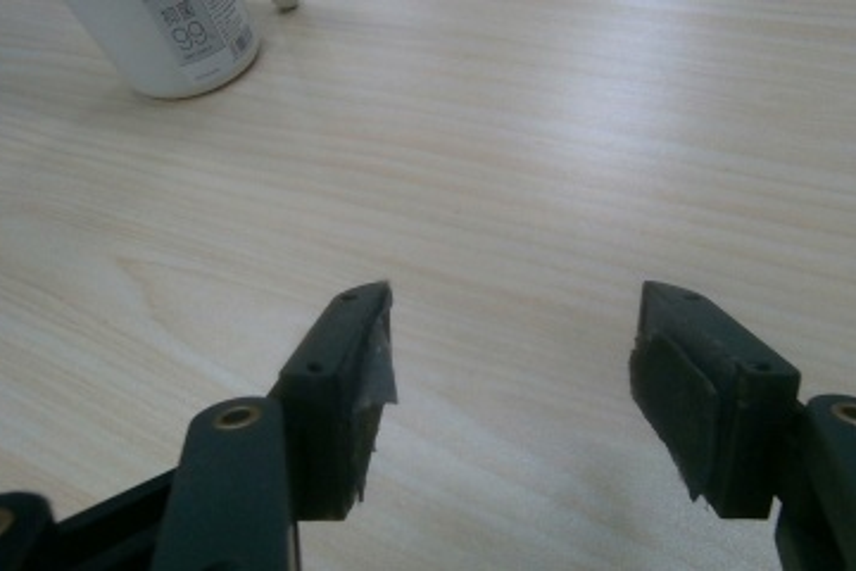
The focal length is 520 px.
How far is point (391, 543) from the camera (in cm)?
12.9
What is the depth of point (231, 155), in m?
0.222
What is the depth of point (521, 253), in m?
0.177
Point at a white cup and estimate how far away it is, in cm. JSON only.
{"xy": [179, 44], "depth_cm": 23.0}
